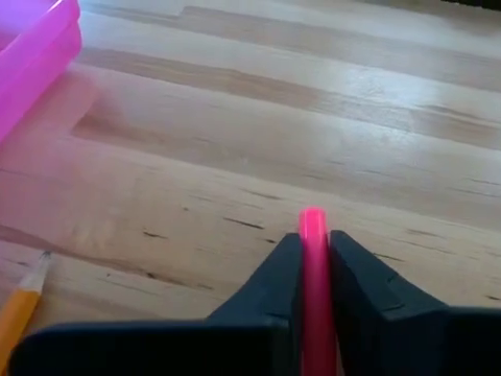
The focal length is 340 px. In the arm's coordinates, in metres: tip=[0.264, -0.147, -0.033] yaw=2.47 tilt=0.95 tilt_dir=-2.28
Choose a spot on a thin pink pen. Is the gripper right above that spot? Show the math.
Thin pink pen: pixel (312, 245)
Going straight down, the gripper lands at: (309, 247)
Gap right in the image ≈ -0.001 m
Gap up in the image ≈ -0.006 m
Image right, in the arm's axes = (cos(yaw), sin(yaw)) = (cos(2.47), sin(2.47)) = (-0.783, 0.622)
Image up, in the arm's axes = (-sin(yaw), cos(yaw)) = (-0.622, -0.783)
Move = gap right × image right + gap up × image up = -0.001 × (-0.783, 0.622) + (-0.006) × (-0.622, -0.783) = (0.005, 0.004) m
New position = tip + move = (0.264, -0.147) + (0.005, 0.004) = (0.269, -0.143) m
Length of the move = √(0.005² + 0.004²) = 0.006 m
Lined up (within 0.02 m)? 0.006 < 0.02, so yes
